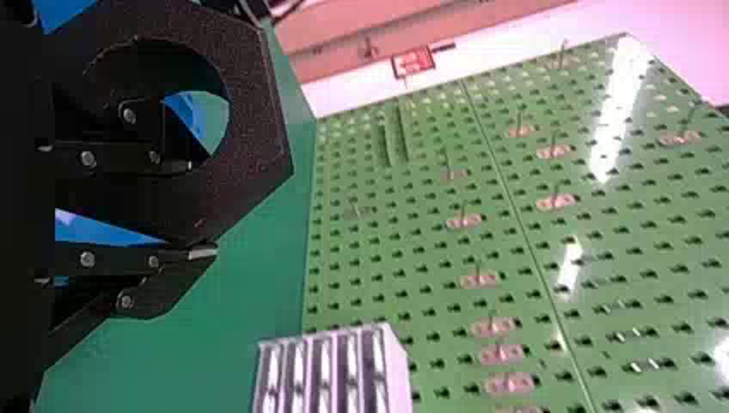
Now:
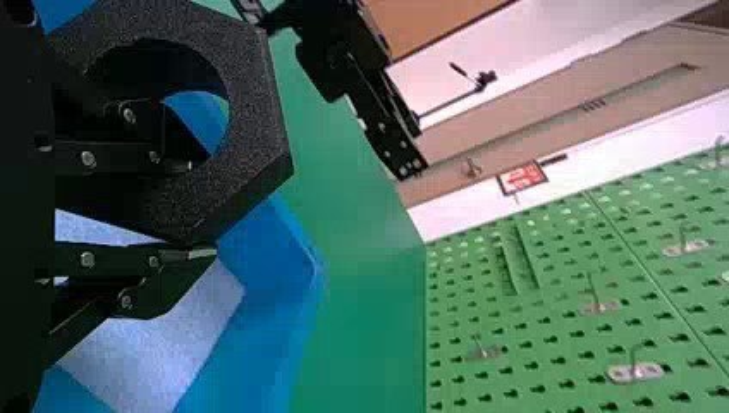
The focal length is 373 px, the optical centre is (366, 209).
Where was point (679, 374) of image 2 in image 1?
[491, 221]
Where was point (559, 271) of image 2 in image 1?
[426, 146]
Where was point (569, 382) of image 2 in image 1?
[418, 231]
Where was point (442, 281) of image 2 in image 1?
[329, 153]
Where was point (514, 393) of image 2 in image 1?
[377, 240]
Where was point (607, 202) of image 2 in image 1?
[475, 90]
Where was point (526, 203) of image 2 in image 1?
[412, 87]
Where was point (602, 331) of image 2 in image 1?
[450, 193]
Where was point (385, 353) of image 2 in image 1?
[271, 208]
